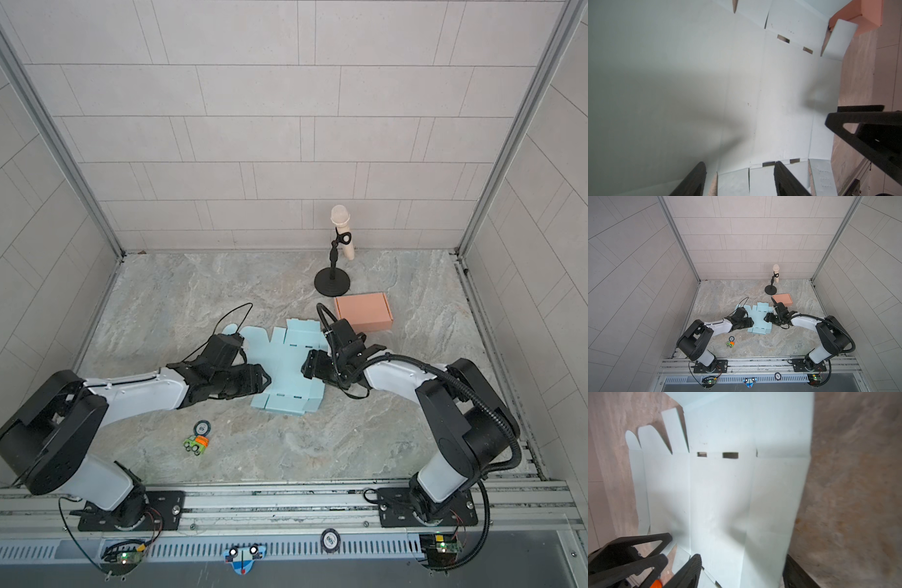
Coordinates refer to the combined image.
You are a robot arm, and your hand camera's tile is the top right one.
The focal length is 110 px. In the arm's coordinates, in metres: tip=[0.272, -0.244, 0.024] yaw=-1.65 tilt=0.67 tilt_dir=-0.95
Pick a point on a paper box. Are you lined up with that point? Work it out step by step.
Paper box: at (775, 101)
Where the gripper would land if it went straight down: (730, 158)
Offset right in the picture: about 0.059 m
Offset up in the picture: about 0.051 m
Picture right, in the arm's axes = (cos(yaw), sin(yaw)) = (cos(-1.65), sin(-1.65)) = (-0.079, -0.997)
Picture up, in the arm's axes = (-sin(yaw), cos(yaw)) = (0.997, -0.079)
Move = offset right * picture right + offset up * picture up = 0.059 * (-0.079, -0.997) + 0.051 * (0.997, -0.079) = (0.046, -0.063) m
Target = tip + move = (0.272, -0.244) + (0.046, -0.063) = (0.318, -0.307) m
Distance to move = sqrt(0.046^2 + (-0.063)^2) = 0.078 m
Lined up (within 0.02 m)? 0.078 >= 0.02, so no
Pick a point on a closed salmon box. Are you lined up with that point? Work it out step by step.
Closed salmon box: at (863, 17)
Where the gripper would land if it went straight down: (730, 158)
Offset right in the picture: about 0.214 m
Offset up in the picture: about 0.174 m
Picture right, in the arm's axes = (cos(yaw), sin(yaw)) = (cos(-1.65), sin(-1.65)) = (-0.079, -0.997)
Picture up, in the arm's axes = (-sin(yaw), cos(yaw)) = (0.997, -0.079)
Move = offset right * picture right + offset up * picture up = 0.214 * (-0.079, -0.997) + 0.174 * (0.997, -0.079) = (0.157, -0.227) m
Target = tip + move = (0.272, -0.244) + (0.157, -0.227) = (0.429, -0.471) m
Distance to move = sqrt(0.157^2 + (-0.227)^2) = 0.276 m
Lined up (within 0.02 m)? 0.276 >= 0.02, so no
